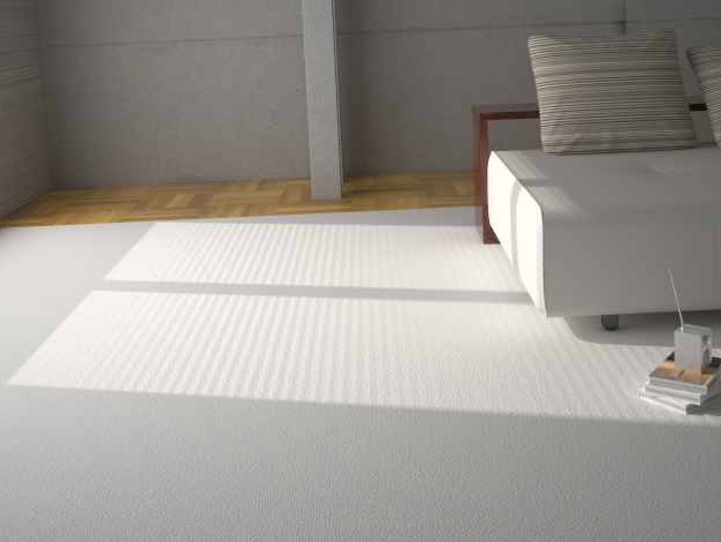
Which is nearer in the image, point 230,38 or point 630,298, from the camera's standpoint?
point 630,298

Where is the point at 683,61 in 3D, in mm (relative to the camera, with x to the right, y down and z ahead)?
(2484, -1595, 7629)

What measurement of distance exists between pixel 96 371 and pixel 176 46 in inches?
167

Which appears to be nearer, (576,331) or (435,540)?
(435,540)

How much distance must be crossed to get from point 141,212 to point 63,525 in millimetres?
4194

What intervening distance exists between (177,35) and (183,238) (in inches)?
88.4

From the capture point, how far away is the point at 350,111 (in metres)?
7.74

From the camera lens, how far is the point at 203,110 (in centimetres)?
774

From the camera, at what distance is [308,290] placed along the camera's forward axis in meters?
4.86

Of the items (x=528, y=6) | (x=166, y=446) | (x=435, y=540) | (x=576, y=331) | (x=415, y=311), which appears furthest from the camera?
(x=528, y=6)

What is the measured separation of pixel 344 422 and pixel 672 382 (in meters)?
1.06

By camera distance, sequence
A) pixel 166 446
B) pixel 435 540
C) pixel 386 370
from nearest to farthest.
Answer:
pixel 435 540 → pixel 166 446 → pixel 386 370

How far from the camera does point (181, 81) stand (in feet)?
25.2

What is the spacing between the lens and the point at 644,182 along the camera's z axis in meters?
4.30

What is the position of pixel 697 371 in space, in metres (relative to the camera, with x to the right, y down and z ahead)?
(1.09, 0.32, 3.35)

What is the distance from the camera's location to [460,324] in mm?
4256

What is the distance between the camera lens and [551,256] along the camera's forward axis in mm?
3914

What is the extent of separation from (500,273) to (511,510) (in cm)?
229

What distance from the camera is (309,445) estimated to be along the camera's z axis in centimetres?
322

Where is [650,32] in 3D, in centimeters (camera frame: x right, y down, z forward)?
(154, -126, 528)

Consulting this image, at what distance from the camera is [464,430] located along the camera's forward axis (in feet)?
10.7

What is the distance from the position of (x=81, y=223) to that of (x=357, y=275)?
236 centimetres

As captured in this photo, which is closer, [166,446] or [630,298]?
[166,446]
